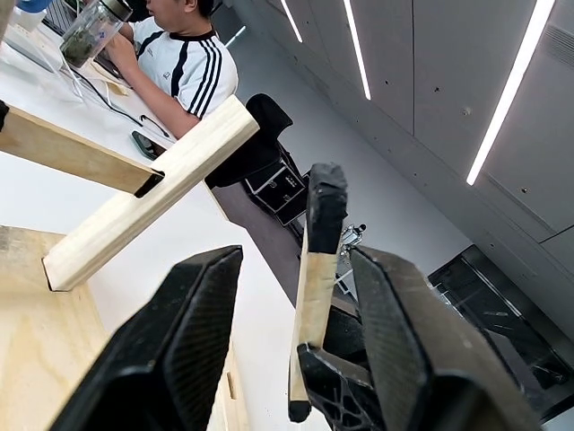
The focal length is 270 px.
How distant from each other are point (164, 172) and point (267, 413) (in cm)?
32.8

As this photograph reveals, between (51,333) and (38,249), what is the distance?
8.1cm

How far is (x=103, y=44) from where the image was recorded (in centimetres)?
61.8

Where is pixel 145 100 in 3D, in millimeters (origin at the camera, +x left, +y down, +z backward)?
(470, -431, -868)

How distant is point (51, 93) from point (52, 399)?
53.5 centimetres

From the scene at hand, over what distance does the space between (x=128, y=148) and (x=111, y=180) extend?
441mm

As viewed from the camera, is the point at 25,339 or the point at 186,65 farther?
the point at 186,65

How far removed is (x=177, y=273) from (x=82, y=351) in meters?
0.203

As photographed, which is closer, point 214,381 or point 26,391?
point 214,381

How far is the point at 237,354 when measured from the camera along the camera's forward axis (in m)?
0.394

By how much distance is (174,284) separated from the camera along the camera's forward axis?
0.224 ft

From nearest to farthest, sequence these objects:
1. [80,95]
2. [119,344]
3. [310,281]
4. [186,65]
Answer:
[119,344]
[310,281]
[80,95]
[186,65]

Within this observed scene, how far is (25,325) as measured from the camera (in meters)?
0.187

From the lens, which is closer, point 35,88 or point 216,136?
point 216,136

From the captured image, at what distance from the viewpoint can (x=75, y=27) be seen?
57.4 cm

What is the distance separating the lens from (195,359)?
0.207 feet

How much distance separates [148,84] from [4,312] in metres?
0.908

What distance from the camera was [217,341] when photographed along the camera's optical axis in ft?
0.250

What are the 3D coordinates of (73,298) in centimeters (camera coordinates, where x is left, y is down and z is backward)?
(18.5, 5.3, -23.0)

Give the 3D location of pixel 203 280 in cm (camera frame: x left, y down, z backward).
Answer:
(2.3, 1.2, -7.0)

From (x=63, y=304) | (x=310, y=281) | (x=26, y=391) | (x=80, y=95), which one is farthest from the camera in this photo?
(x=80, y=95)

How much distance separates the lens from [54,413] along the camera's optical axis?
167 mm

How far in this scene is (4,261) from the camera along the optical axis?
0.667 feet
